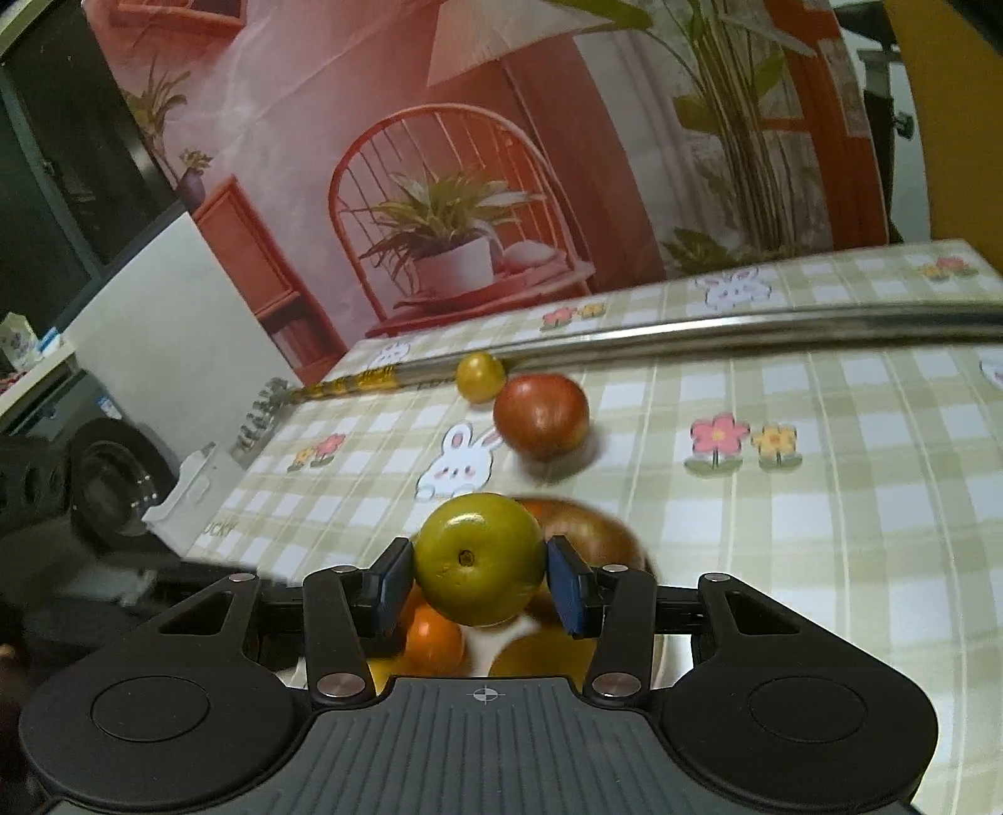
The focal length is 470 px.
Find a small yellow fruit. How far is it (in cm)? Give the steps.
Pixel: (478, 372)
Endpoints: (461, 395), (497, 359)
Span in the image = √((497 − 461)² + (395 − 359)²) = 51 px
Physical span ≈ 4.6 cm
Distance = focal length × physical span ÷ span in the image = 470 × 4.6 ÷ 51 = 42.4 cm
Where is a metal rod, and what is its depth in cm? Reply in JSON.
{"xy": [834, 329], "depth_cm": 27.4}
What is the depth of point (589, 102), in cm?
51.4
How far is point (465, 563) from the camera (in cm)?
12.7
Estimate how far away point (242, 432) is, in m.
0.772
